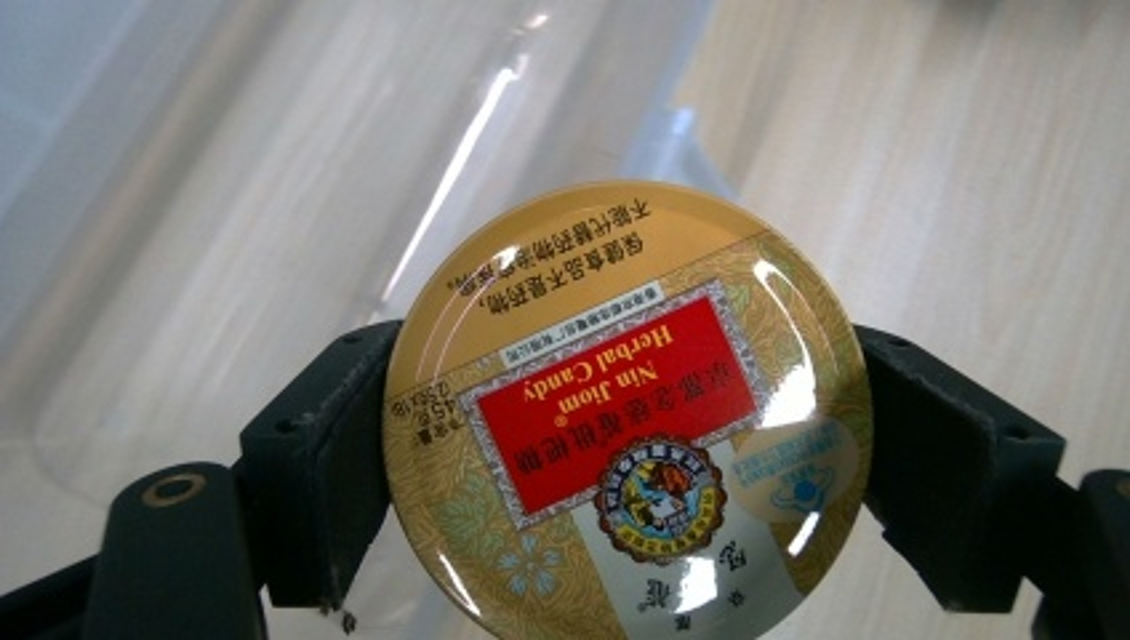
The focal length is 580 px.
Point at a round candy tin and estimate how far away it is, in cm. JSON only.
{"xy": [630, 398], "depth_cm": 7.6}
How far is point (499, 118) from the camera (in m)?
0.25
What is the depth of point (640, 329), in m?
0.08
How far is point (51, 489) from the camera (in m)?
0.22
